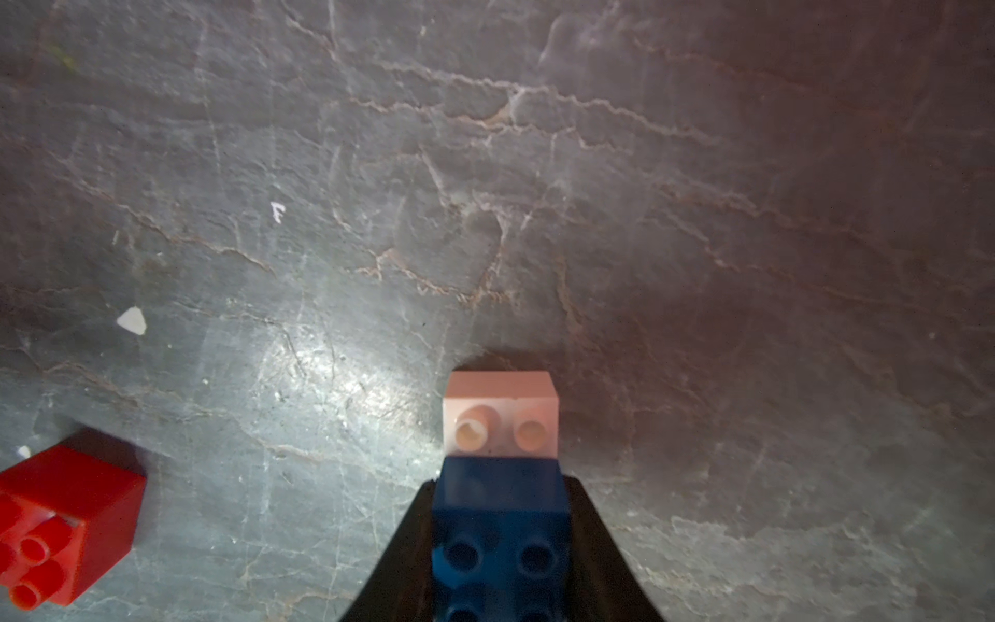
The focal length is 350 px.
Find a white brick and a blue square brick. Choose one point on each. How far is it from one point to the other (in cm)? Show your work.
White brick: pixel (500, 409), depth ≈ 9.5 cm
Blue square brick: pixel (500, 527), depth ≈ 7.9 cm
Gap in the image plane ≈ 2.0 cm
Depth gap = 9.5 - 7.9 = 1.6 cm
Distance = √(gap in the image plane² + depth gap²) = √(2.0² + 1.6²) = 2.6 cm
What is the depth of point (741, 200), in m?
0.104
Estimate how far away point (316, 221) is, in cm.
10.6
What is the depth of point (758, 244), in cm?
10.6
